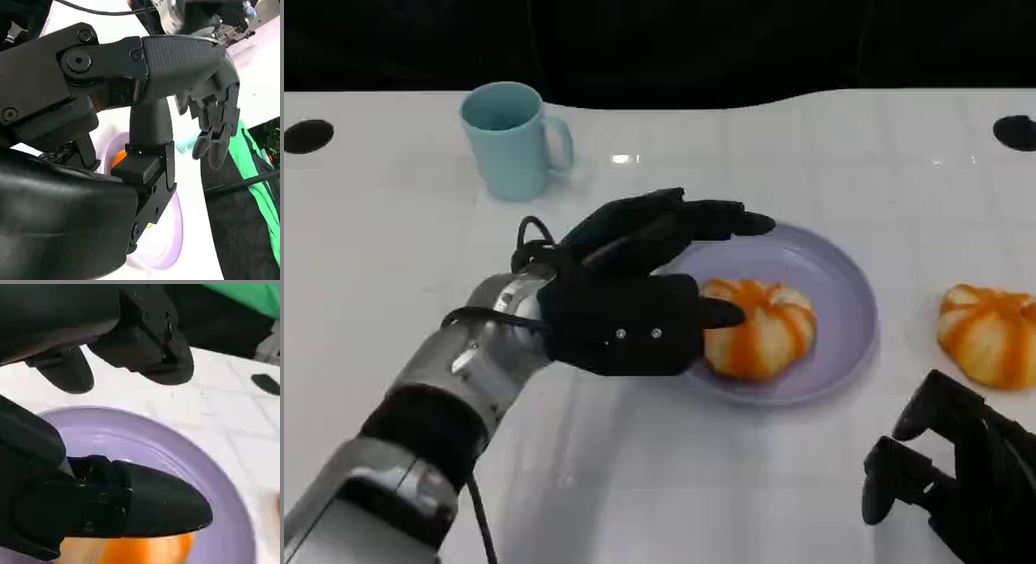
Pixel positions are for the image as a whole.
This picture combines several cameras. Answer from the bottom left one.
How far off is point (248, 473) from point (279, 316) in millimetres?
514

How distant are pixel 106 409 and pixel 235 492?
13.2 cm

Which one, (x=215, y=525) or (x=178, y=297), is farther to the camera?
(x=178, y=297)

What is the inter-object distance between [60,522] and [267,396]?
482mm

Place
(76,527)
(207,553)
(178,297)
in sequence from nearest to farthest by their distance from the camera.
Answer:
(76,527) < (207,553) < (178,297)

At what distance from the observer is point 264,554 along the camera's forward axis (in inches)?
11.25

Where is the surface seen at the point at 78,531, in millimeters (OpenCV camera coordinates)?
(-19, 33, 108)

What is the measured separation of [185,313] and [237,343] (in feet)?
0.49

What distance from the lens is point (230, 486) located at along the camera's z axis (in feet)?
0.96

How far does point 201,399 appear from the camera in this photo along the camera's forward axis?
45.3 centimetres

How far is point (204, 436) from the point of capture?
0.39m

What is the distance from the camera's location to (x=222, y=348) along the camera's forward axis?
2.592 ft

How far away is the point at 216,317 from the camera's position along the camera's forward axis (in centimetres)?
74.0

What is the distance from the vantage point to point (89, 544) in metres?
0.18

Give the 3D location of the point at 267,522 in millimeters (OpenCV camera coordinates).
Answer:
(114, 89, 316)

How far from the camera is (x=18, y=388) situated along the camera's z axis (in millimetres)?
347

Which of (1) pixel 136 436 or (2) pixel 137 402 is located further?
(2) pixel 137 402
